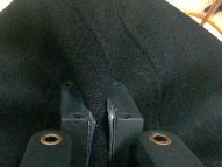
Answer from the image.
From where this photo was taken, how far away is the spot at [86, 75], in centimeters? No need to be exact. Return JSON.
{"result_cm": 10}
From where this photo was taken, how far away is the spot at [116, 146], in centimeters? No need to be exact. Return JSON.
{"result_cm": 8}
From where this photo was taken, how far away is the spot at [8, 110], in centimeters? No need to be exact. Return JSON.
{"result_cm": 12}
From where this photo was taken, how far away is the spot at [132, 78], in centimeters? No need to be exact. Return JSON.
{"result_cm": 13}
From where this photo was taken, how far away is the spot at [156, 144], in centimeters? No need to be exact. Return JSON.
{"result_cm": 8}
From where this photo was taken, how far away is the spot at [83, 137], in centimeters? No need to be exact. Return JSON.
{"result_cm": 8}
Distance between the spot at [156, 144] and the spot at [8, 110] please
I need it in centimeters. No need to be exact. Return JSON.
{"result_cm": 8}
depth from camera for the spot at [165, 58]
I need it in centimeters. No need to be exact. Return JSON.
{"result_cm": 14}
